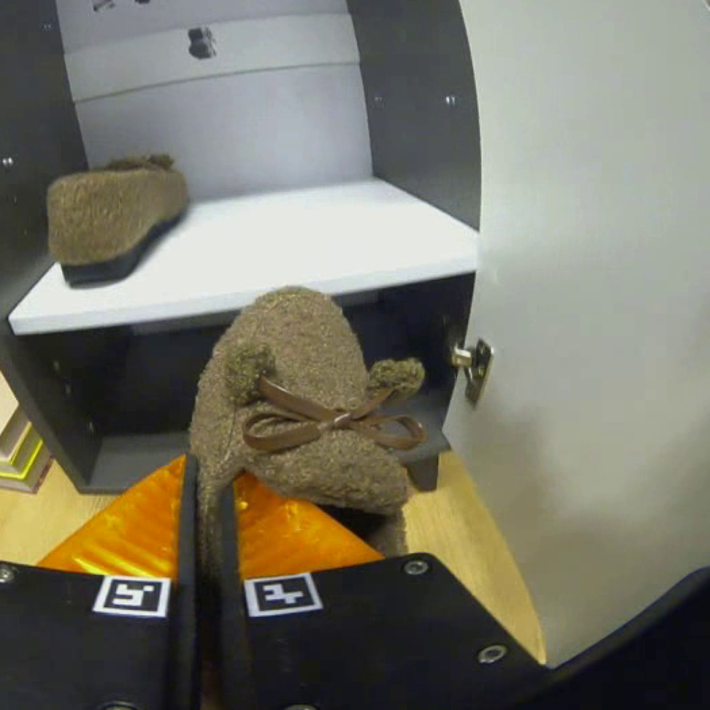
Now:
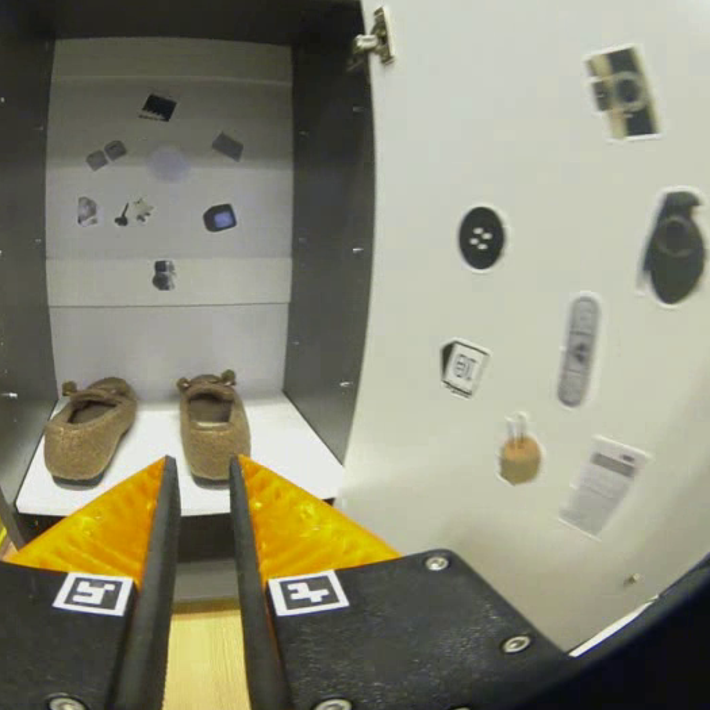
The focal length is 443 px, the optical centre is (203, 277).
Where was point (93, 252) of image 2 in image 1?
[116, 35]
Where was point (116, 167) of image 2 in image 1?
out of view
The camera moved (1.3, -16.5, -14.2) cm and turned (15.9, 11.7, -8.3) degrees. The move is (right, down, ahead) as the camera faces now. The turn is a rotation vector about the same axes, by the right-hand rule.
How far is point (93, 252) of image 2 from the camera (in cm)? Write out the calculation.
In image 1: (116, 35)
Lens distortion: too large to triangulate
Estimated depth ≈ 61.5 cm
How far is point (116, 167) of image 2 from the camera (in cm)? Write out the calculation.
In image 1: out of view, so can't triangulate
Estimated depth ≈ 60.1 cm
